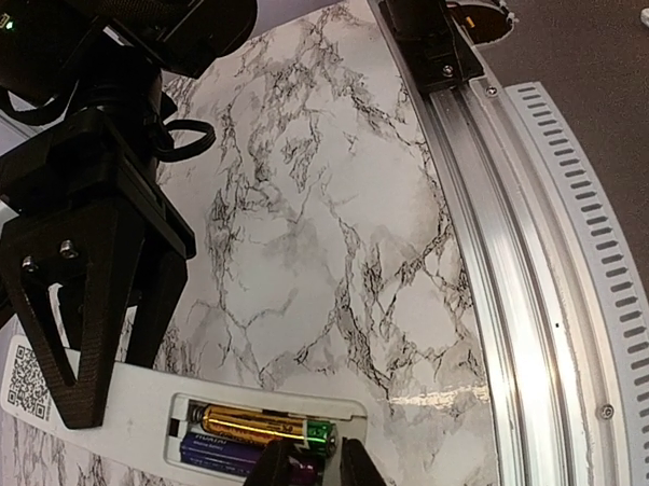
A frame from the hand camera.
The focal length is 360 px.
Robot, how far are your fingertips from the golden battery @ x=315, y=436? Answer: 7 millimeters.
